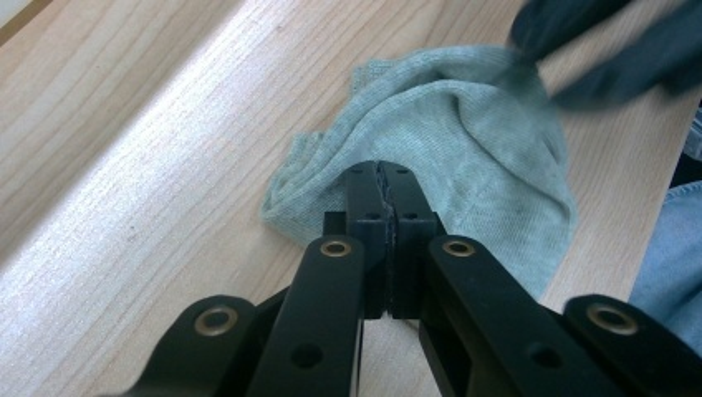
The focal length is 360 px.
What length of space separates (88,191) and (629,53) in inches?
5.39

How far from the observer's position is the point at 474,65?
0.363ft

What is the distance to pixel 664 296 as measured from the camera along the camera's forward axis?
214 mm

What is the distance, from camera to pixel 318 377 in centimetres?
4.5

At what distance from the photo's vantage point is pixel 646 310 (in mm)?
214

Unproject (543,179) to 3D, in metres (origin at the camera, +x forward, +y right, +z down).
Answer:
(0.112, 0.061, -0.006)

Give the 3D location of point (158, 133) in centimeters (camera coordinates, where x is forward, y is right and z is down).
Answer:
(10.8, -5.8, -2.0)

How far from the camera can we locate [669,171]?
0.480ft

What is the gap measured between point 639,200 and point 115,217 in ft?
0.61

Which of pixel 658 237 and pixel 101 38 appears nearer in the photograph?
pixel 101 38

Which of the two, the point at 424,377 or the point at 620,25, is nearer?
the point at 424,377

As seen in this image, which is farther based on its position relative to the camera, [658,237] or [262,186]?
[658,237]

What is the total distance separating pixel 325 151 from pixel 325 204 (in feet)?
0.05

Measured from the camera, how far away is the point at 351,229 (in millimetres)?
77

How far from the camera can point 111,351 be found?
9.5 centimetres

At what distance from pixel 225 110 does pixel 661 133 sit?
0.17m

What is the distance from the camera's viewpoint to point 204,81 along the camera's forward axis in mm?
114

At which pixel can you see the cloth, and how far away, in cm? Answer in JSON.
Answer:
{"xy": [462, 156], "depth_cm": 11.3}
